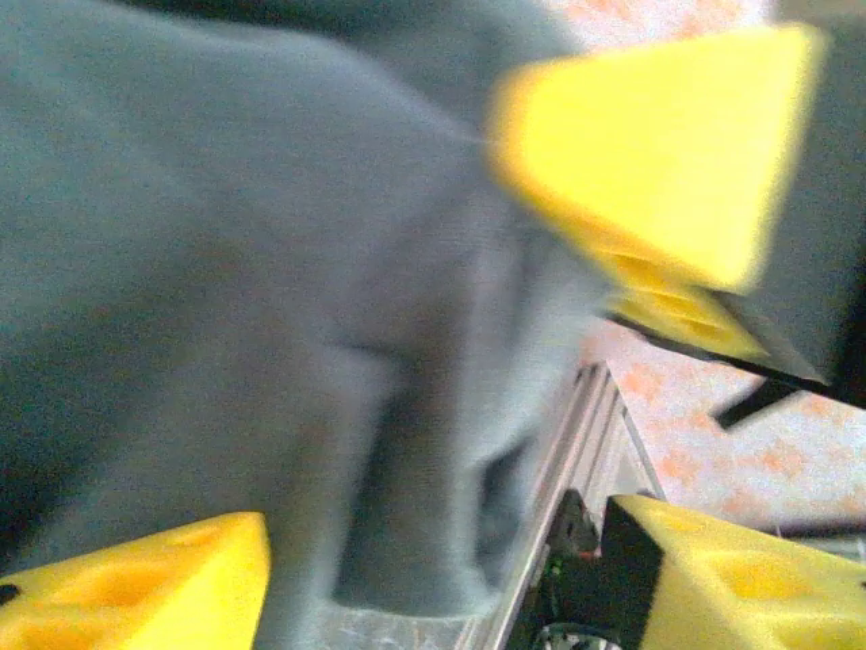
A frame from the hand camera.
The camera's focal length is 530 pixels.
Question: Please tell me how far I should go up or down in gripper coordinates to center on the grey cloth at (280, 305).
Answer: up by 1.5 inches

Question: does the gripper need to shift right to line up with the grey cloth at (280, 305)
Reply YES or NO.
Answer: NO

